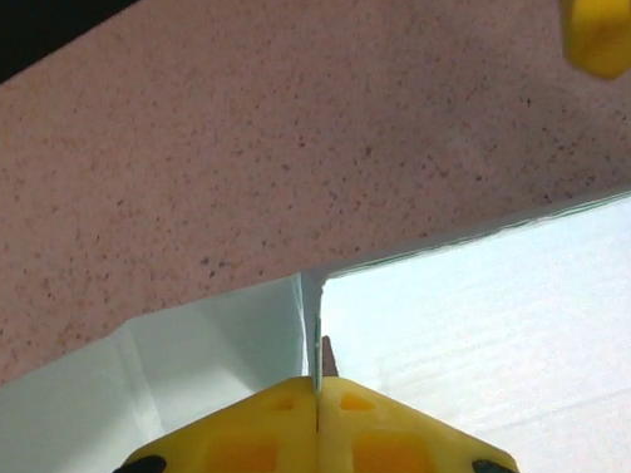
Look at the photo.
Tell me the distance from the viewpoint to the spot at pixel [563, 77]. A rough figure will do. The spot at pixel [563, 77] lies at roughly 12 inches from the camera.
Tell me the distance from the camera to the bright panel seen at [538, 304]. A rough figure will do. The distance from the camera to the bright panel seen at [538, 304] is 6 inches.
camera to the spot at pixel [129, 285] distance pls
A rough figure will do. The distance between the camera and the spot at pixel [129, 285] comes out to 9 inches.
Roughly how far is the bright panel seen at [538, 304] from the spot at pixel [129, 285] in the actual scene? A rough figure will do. The bright panel seen at [538, 304] and the spot at pixel [129, 285] sit about 7 inches from each other.
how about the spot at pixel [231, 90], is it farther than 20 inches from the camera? nope
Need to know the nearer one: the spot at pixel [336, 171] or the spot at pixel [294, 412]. Checking the spot at pixel [336, 171] against the spot at pixel [294, 412], the one with less depth is the spot at pixel [294, 412].
